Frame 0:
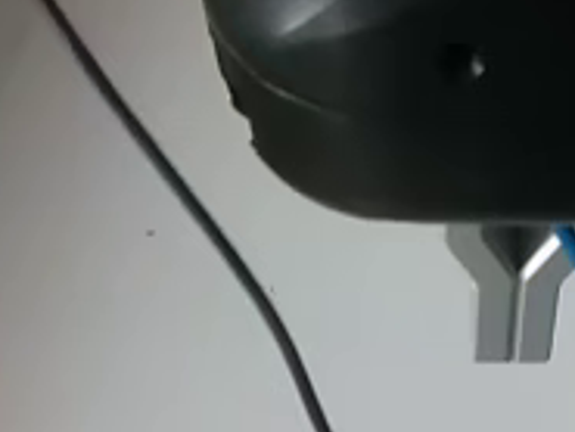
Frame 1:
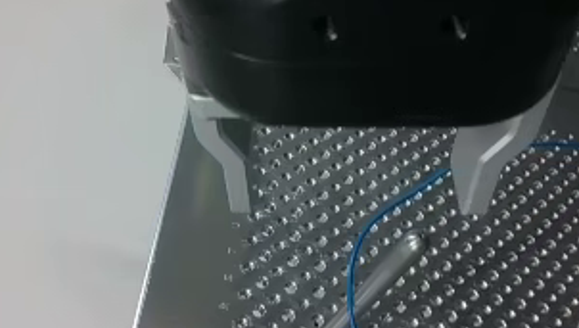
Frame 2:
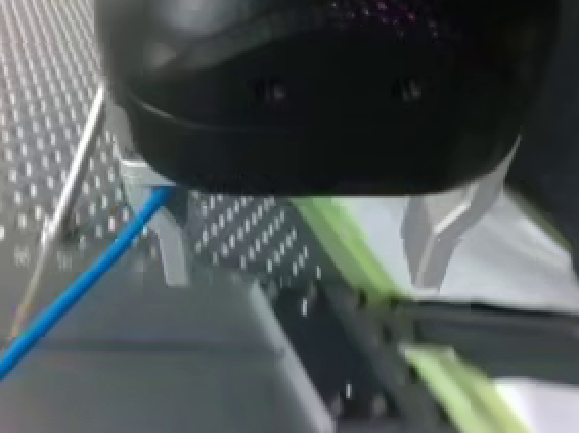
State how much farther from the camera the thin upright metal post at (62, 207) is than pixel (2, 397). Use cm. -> Around 8.4 cm.
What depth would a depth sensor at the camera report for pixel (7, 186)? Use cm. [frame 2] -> Around 32.4 cm.
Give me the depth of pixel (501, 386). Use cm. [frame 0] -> Around 30.7 cm.
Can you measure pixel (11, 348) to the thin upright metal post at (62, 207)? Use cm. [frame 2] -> Around 9.0 cm.
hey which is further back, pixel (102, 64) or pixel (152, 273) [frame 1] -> Pixel (102, 64).
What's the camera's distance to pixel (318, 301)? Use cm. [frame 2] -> Around 37.7 cm.
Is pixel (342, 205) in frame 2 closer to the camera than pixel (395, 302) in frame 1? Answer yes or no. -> No.
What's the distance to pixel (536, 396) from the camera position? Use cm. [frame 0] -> Around 29.9 cm.
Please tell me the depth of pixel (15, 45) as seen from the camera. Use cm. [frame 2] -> Around 46.9 cm.
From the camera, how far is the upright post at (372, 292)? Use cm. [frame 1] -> Around 27.5 cm.
